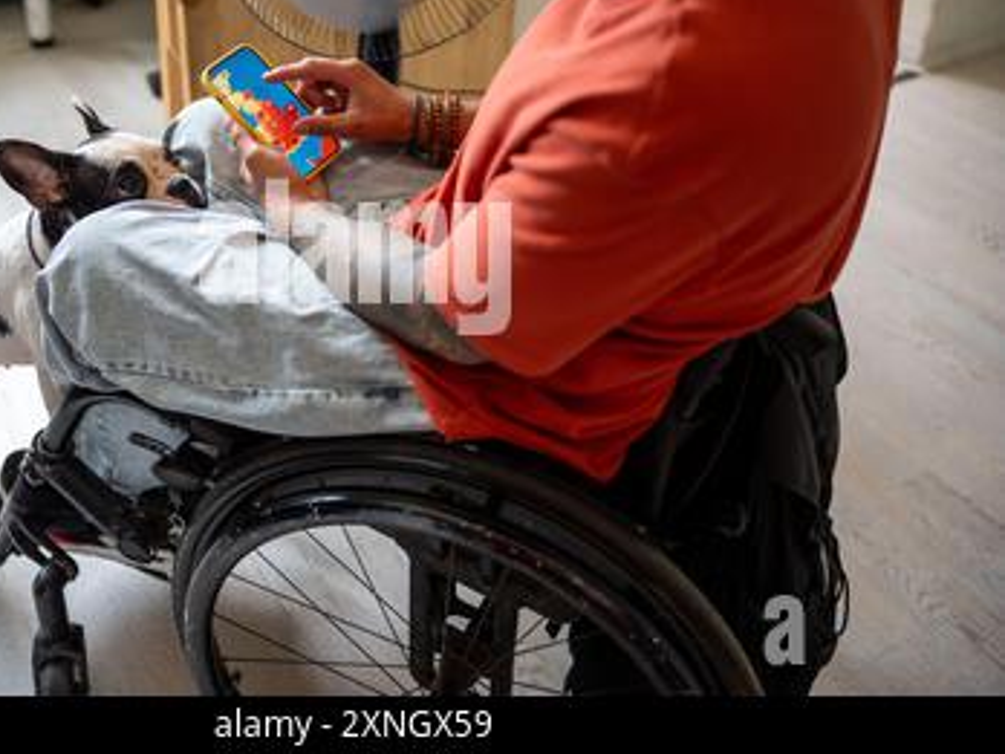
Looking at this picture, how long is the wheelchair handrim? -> Somewhere around 49cm.
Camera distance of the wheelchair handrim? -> Maybe 168cm.
